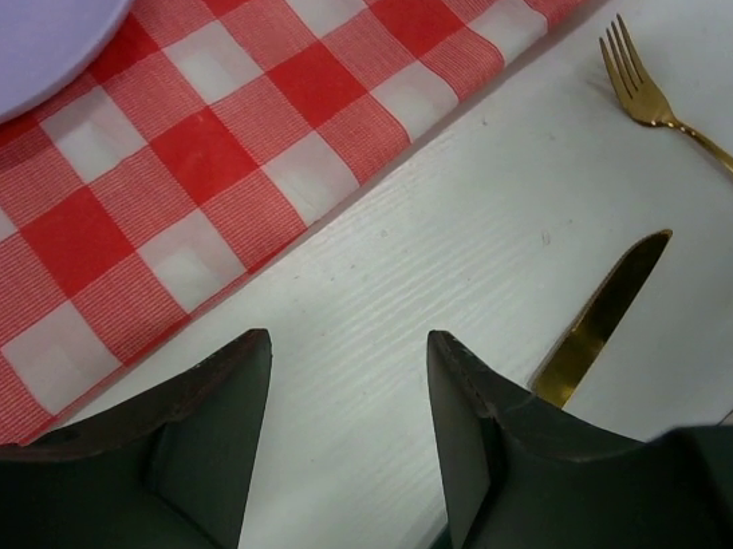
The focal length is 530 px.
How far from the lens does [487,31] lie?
0.230 m

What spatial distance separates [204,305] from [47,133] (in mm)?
89

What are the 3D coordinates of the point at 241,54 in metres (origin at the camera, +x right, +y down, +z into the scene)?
(-0.051, -0.091, 0.218)

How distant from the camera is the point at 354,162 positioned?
0.691ft

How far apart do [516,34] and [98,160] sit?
7.13 inches

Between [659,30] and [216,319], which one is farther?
[659,30]

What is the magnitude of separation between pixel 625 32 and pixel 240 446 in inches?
10.30

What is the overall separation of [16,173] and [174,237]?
0.207 feet

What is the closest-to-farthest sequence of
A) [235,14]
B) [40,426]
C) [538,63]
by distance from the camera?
[40,426]
[235,14]
[538,63]

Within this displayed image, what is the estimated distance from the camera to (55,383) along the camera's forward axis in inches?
7.19

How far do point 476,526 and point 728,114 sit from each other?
0.272m

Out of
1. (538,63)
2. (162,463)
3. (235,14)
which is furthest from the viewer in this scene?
(538,63)

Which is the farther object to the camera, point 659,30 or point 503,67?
point 659,30

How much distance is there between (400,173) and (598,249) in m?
0.098

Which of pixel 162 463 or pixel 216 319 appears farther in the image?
pixel 216 319

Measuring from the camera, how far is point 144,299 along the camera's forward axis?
0.191m

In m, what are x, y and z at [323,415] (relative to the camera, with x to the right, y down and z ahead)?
(-0.017, 0.056, 0.206)

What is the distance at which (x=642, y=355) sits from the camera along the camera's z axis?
0.233 metres

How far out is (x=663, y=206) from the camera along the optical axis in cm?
24.8

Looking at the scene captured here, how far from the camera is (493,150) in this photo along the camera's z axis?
0.238 meters

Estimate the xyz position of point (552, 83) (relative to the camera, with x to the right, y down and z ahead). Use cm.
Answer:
(8.9, -9.1, 24.9)

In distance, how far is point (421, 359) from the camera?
0.216m

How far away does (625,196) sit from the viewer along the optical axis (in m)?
0.245
